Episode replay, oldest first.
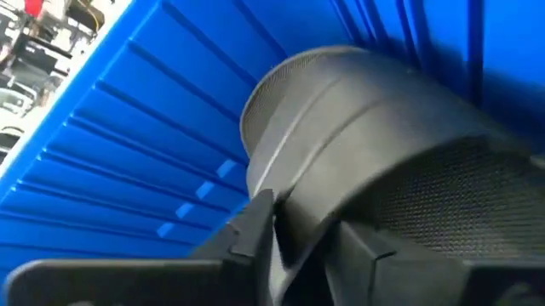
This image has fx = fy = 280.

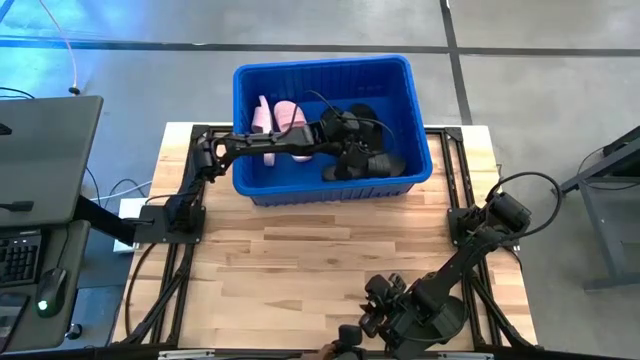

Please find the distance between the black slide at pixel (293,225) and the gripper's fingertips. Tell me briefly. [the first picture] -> Estimated at 2.0 cm.
